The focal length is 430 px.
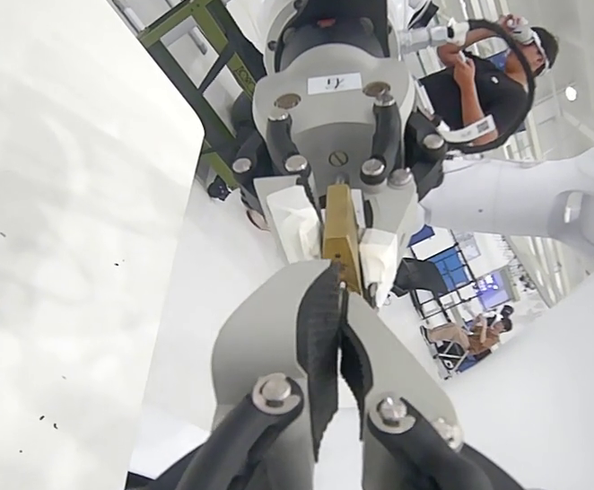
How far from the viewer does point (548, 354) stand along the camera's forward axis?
11.60 inches

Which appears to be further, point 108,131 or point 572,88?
point 572,88

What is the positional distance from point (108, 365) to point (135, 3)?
2450mm

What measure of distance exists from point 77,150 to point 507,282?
17.871 ft

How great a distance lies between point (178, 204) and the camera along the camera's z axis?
52.4 centimetres

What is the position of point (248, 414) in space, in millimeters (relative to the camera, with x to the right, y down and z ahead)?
(-9, 31, 77)

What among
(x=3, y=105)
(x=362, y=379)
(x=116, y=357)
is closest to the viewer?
(x=362, y=379)

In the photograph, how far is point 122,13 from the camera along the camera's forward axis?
212.0 cm

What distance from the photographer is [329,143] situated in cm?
19.5

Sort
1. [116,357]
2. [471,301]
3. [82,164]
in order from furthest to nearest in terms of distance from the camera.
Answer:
[471,301] > [82,164] > [116,357]

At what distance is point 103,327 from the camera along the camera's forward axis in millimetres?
339

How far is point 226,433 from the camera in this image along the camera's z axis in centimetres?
7.5

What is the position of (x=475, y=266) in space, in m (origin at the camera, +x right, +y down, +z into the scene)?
(2.224, 0.248, 5.185)

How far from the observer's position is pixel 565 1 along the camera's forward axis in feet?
15.45

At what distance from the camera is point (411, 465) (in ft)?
0.23

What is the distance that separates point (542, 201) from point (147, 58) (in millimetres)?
553

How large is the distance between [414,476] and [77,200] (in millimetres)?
383

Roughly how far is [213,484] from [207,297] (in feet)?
5.39

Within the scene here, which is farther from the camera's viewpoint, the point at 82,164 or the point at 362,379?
the point at 82,164

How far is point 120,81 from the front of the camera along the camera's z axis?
1.785 ft

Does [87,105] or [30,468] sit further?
[87,105]

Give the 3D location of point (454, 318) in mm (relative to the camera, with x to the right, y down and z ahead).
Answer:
(1872, 859, 4906)

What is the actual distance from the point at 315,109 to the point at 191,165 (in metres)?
0.44
